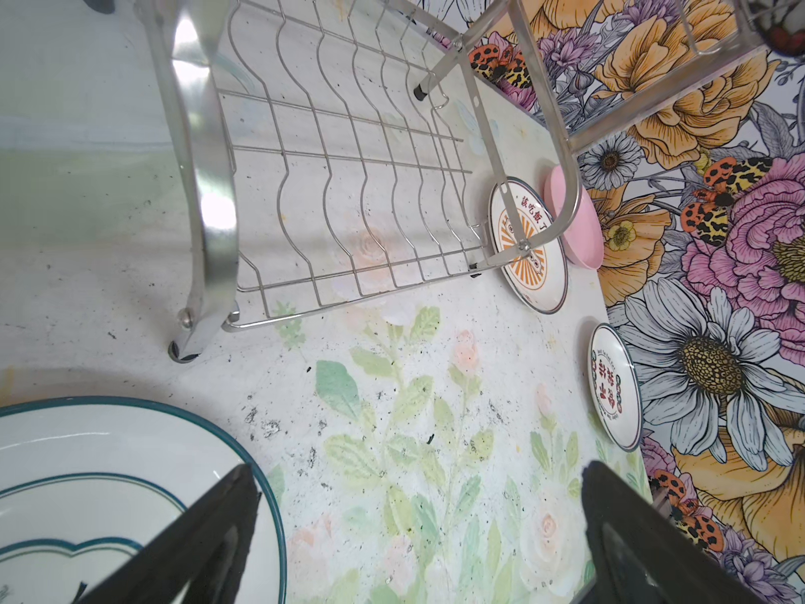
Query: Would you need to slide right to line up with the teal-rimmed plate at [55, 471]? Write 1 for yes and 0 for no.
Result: 0
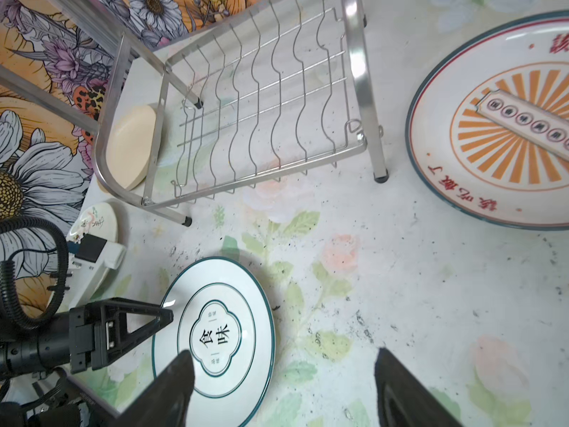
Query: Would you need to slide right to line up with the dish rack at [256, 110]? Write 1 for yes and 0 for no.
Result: 0
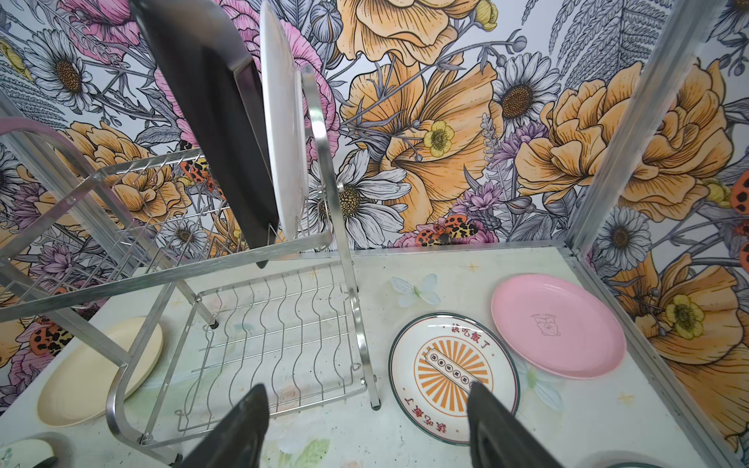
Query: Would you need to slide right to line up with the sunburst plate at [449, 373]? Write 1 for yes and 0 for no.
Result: 1
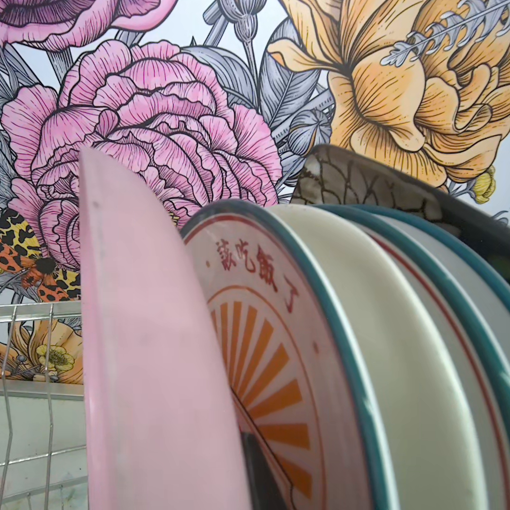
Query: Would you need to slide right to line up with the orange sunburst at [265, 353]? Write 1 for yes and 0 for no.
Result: 1
